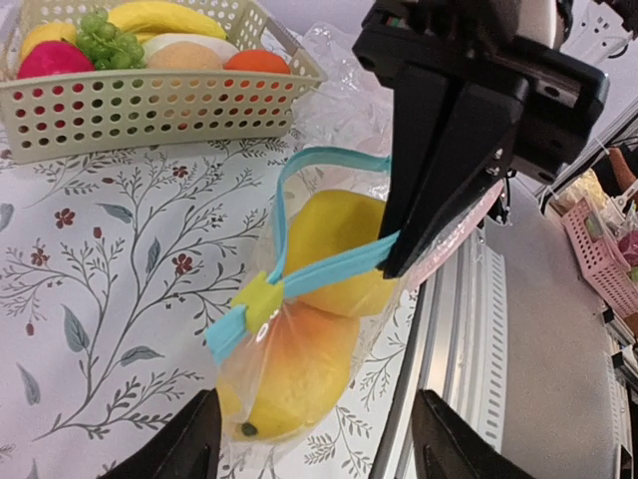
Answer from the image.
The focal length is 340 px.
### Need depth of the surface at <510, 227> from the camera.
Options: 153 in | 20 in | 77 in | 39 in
20 in

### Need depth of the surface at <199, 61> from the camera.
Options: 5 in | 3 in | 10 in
10 in

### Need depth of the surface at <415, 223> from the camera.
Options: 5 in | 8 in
5 in

